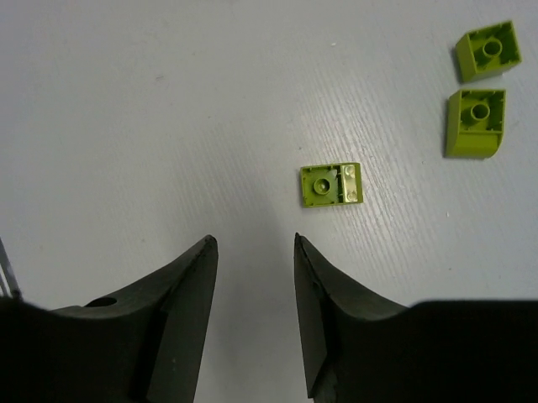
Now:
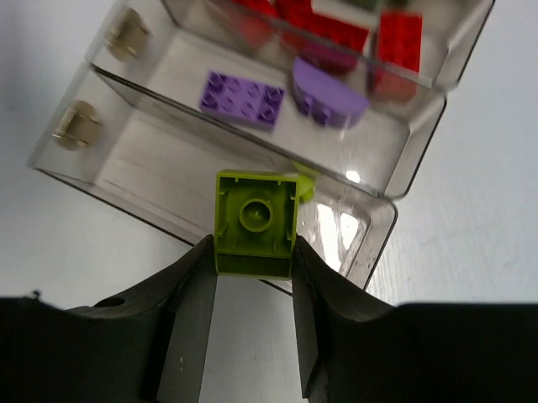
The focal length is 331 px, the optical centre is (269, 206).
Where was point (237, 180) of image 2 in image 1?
moved
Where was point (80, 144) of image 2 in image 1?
out of view
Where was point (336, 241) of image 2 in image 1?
out of view
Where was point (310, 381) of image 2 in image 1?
on the gripper
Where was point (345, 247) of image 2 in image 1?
out of view
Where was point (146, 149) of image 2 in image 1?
out of view
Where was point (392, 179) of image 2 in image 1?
out of view
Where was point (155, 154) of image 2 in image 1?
out of view
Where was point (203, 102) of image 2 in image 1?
out of view
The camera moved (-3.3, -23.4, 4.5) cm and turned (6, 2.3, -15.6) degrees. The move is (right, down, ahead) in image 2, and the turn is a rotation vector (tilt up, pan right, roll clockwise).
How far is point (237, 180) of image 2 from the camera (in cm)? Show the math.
Same point in image 1: it moved, so can't triangulate
Depth: about 12.3 cm
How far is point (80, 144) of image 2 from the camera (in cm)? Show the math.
Same point in image 1: out of view, so can't triangulate
Depth: about 24.4 cm
